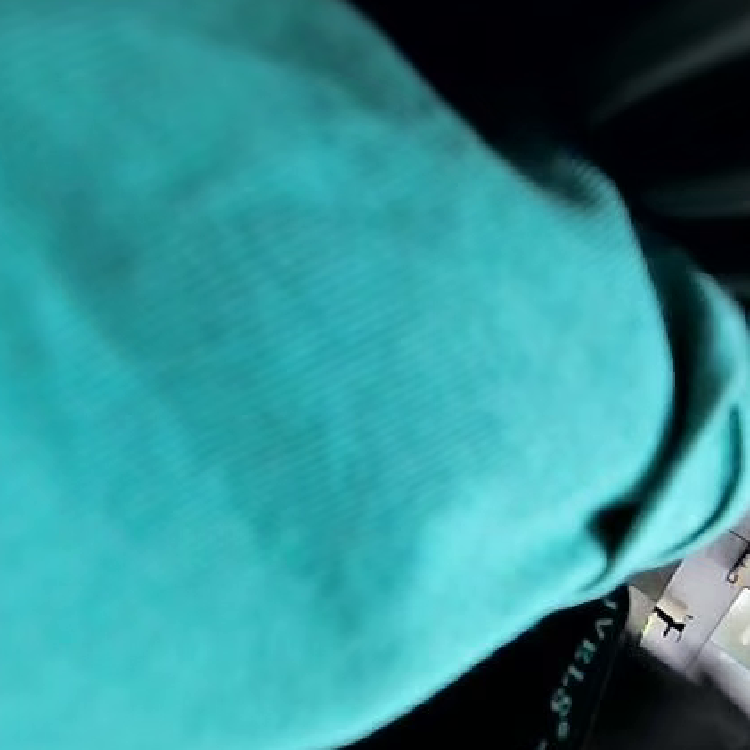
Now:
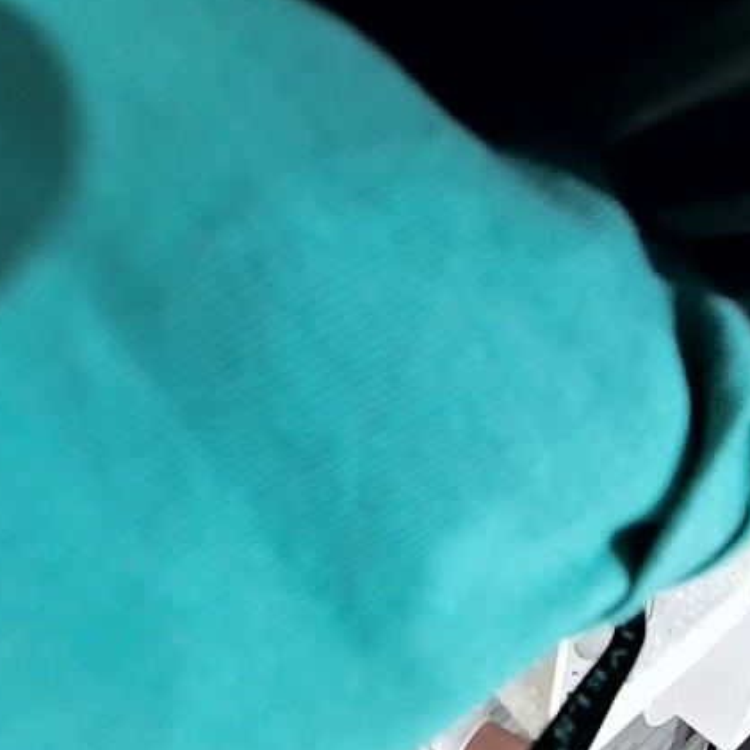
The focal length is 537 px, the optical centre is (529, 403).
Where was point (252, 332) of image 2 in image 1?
moved
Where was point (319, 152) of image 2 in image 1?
moved
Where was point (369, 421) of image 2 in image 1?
moved
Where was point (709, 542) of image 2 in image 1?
on the gripper
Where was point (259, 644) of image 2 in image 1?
moved
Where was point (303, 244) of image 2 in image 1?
moved
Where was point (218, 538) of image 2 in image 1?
moved
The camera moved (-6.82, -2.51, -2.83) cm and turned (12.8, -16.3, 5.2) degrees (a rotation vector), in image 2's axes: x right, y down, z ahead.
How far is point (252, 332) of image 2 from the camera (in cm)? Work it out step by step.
Match in image 1: it moved, so can't triangulate
Depth ≈ 4.7 cm
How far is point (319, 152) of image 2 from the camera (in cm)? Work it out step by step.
Match in image 1: it moved, so can't triangulate
Depth ≈ 4.7 cm
